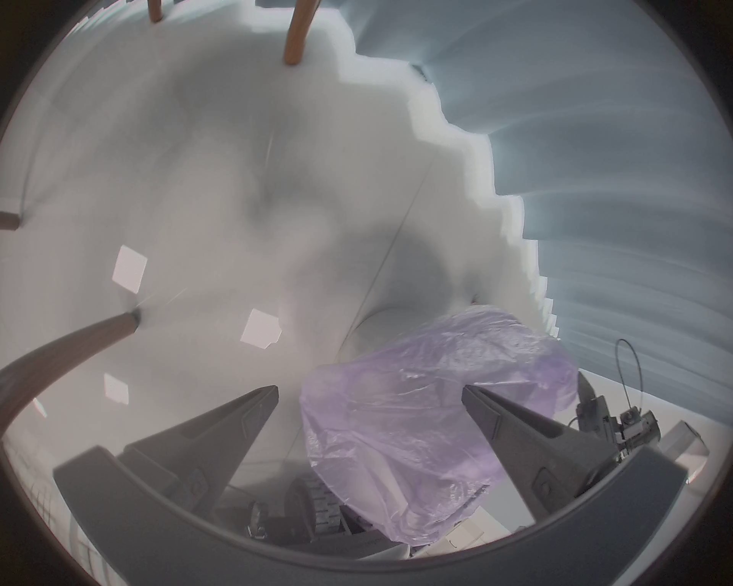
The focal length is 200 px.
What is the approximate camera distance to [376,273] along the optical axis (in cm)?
30.2

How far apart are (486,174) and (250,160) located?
18.79 inches

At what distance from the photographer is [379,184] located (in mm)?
276

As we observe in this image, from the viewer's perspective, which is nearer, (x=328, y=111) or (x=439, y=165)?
(x=328, y=111)

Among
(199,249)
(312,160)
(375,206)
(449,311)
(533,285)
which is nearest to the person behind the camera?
(199,249)

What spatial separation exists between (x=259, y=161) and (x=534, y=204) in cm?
62.3

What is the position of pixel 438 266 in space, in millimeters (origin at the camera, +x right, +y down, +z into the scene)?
(138, -51, 360)

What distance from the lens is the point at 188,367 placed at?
195 mm

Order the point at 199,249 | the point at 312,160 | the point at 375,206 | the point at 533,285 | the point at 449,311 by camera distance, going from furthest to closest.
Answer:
the point at 533,285
the point at 449,311
the point at 375,206
the point at 312,160
the point at 199,249

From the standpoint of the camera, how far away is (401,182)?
29.2cm

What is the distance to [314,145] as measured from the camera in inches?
8.79

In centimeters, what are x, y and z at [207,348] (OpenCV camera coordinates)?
(-20.1, 7.0, 20.6)

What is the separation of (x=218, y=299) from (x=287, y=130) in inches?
9.19

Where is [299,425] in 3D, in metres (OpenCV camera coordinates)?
(-0.109, 0.218, 0.281)

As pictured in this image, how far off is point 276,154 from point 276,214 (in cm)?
8.0

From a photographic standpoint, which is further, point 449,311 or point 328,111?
point 449,311

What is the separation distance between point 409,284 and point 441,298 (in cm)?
9.0

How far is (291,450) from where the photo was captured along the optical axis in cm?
28.0

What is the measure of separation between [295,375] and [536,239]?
2.165ft

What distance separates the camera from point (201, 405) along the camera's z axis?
20.6 cm

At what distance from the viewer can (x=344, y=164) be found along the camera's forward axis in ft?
0.810

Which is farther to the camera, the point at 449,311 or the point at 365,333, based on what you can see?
the point at 449,311

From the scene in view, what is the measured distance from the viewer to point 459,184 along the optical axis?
1.154 ft
